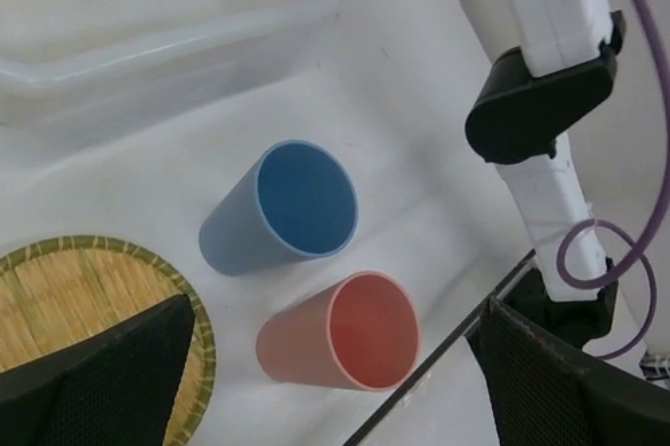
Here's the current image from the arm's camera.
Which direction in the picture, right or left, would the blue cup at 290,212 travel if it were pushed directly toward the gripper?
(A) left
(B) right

(B) right

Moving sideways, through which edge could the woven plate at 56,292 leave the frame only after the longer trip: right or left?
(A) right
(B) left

(A) right

